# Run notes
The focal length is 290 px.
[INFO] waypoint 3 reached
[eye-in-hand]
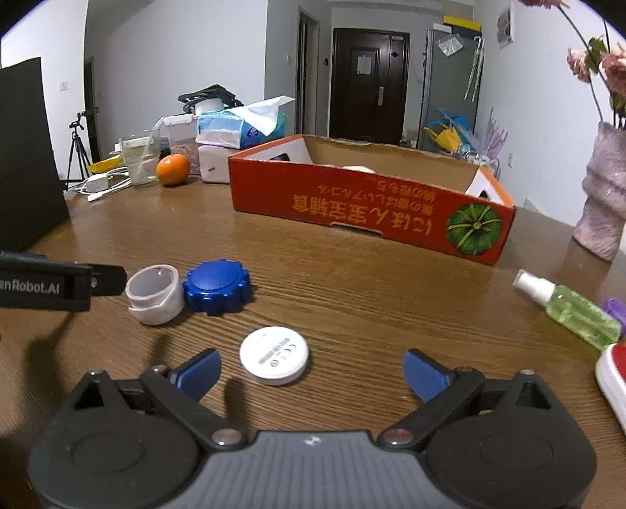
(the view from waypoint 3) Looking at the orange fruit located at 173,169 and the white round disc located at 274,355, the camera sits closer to the white round disc.
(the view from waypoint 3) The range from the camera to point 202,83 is 224 cm.
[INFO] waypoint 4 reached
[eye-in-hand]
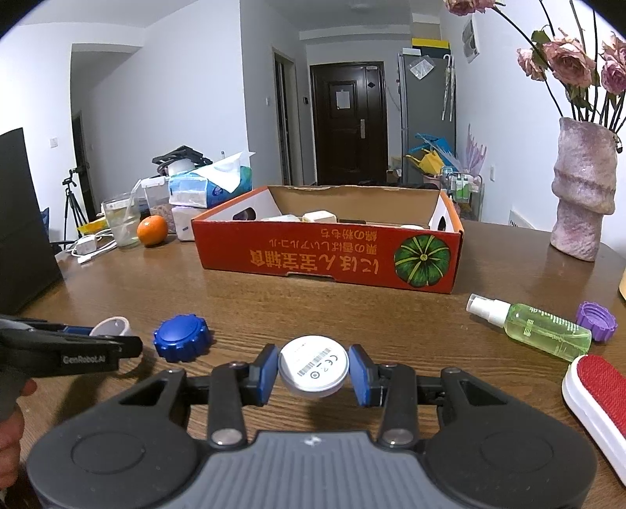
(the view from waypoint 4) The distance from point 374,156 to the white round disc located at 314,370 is 465 cm.
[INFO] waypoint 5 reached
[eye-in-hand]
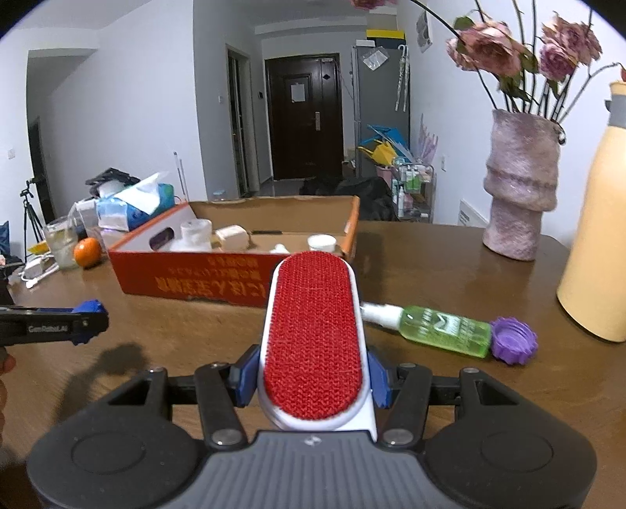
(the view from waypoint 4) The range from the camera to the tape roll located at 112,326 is 22 cm.
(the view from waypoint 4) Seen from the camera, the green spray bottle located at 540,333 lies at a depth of 19 cm.
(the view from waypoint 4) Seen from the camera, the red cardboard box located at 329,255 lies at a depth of 31 cm.
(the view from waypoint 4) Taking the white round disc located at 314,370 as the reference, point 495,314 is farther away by 9 cm.
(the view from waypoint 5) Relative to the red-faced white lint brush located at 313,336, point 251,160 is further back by 355 cm.
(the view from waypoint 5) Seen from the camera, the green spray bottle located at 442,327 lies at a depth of 24 cm.
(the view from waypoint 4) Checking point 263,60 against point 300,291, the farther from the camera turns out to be point 263,60.
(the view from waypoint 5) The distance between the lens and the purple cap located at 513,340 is 23 cm.
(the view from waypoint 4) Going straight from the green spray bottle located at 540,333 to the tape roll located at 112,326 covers 38 cm.
